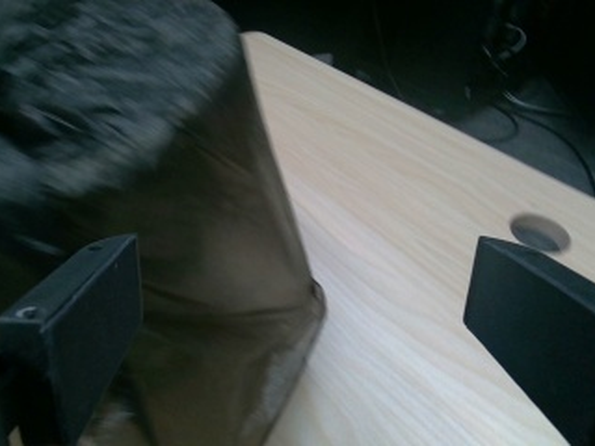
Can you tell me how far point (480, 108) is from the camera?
1.82 m

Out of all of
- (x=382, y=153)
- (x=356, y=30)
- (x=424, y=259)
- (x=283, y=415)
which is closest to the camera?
(x=283, y=415)

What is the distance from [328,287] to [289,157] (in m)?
0.17

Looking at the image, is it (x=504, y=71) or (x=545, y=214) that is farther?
(x=504, y=71)

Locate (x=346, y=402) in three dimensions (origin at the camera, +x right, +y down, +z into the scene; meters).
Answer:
(0.032, 0.117, 0.267)

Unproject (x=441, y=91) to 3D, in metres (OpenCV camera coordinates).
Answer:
(0.564, -0.517, 1.641)

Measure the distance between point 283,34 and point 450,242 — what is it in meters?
1.35

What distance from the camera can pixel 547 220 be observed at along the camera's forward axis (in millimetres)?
394

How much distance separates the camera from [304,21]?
1.51 metres

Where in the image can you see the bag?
(56, 140)

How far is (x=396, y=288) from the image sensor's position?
333 millimetres

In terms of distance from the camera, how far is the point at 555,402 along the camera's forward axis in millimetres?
76

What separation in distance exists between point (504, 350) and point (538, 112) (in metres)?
2.10

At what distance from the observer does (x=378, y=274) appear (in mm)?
342

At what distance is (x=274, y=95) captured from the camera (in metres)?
0.54

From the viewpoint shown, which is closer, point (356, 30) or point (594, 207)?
point (594, 207)

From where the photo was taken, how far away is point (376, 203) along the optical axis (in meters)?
0.40

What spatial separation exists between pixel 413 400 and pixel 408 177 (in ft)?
0.76
